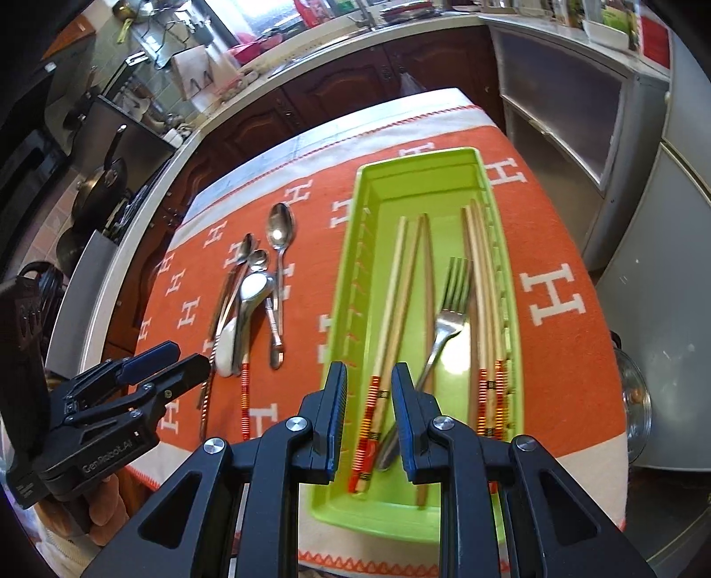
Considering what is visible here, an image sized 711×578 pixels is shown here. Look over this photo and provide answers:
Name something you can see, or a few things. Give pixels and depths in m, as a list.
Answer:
- fork [449, 311]: 0.200 m
- white ceramic spoon [226, 351]: 0.258 m
- green tray [417, 160]: 0.238 m
- metal soup spoon [253, 289]: 0.271 m
- red-banded chopstick [244, 400]: 0.238 m
- large spoon [279, 231]: 0.309 m

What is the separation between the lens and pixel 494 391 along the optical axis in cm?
15.9

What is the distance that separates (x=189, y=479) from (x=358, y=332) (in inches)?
6.54

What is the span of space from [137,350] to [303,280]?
0.405 meters

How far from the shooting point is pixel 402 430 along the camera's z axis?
81 mm

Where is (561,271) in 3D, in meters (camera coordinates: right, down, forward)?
(0.159, -0.027, 0.184)

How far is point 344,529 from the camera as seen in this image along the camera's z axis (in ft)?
0.514

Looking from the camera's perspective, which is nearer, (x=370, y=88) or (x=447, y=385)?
(x=447, y=385)

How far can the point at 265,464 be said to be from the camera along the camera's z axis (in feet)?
0.196

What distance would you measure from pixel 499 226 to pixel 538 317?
2.94 inches

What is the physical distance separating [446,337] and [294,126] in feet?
3.209

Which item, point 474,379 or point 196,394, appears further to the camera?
point 196,394

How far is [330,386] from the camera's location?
10.0 centimetres

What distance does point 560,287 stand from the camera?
7.04 inches

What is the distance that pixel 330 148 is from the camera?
39.1cm

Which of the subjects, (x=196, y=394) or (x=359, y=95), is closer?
(x=196, y=394)

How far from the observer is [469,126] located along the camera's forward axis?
0.304 meters

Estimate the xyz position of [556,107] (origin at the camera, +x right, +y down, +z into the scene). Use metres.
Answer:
(0.504, -0.524, 0.450)
